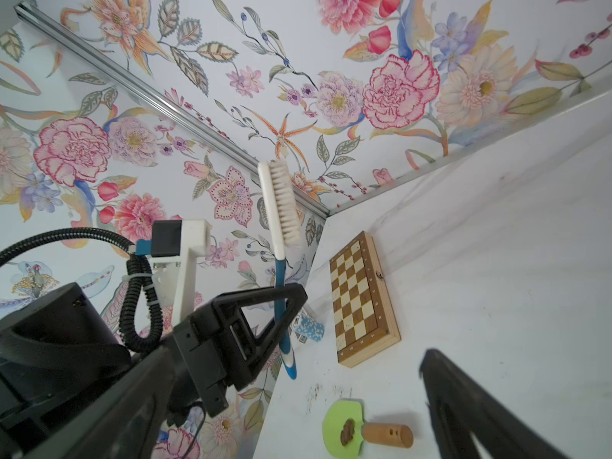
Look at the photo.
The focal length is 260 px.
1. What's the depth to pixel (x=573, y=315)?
That's 27.9 cm.
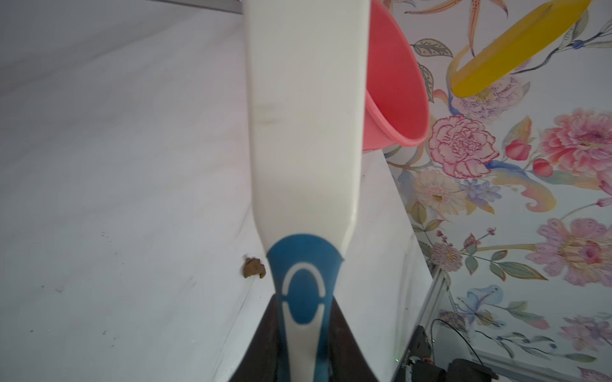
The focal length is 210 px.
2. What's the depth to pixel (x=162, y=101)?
That's 26.9 cm.
